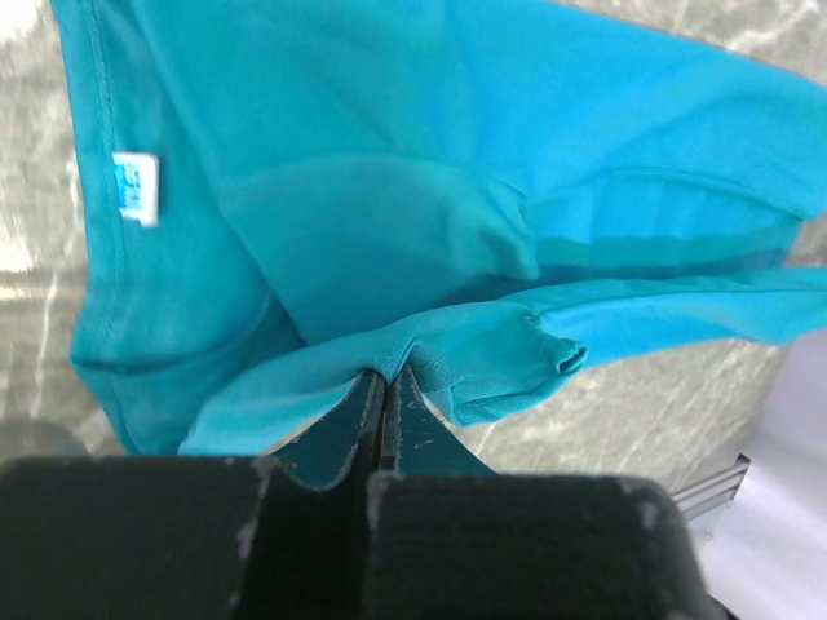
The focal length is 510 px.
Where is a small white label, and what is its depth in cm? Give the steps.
Pixel: (133, 187)
Edges: (136, 153), (136, 221)
Apparent size = 221 - 153 = 68 px
Actual size ≈ 2.7 cm
Distance = focal length × actual size / apparent size = 510 × 2.7 / 68 = 20.2 cm
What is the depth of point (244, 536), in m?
0.03
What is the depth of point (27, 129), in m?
0.18
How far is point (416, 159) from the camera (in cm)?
24.9
